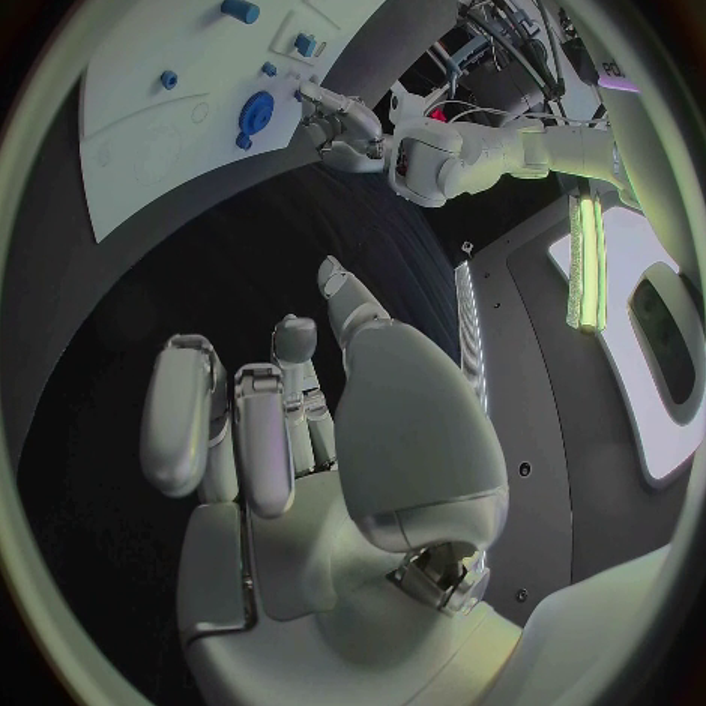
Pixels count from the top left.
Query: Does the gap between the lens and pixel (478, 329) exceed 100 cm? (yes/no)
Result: Yes.
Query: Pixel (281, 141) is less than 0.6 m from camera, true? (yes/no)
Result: Yes.
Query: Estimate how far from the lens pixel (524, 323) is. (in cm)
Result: 146.5 cm.
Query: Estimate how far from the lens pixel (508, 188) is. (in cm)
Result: 195.6 cm.
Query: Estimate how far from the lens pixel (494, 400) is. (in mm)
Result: 1343 mm.
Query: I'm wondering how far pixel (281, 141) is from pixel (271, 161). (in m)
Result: 0.051 m.
